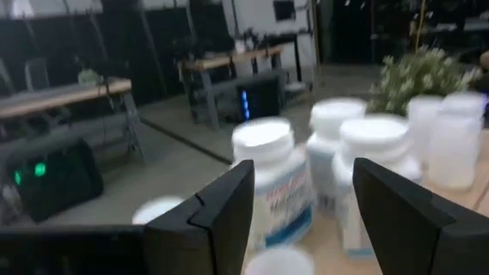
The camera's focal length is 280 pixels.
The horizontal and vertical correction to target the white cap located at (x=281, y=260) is 0.01m to the left and 0.03m down.
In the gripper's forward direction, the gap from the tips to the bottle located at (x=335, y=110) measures 0.10m.
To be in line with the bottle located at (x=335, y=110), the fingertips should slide 0.03m to the right.
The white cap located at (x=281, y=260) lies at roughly 0.11m from the camera.
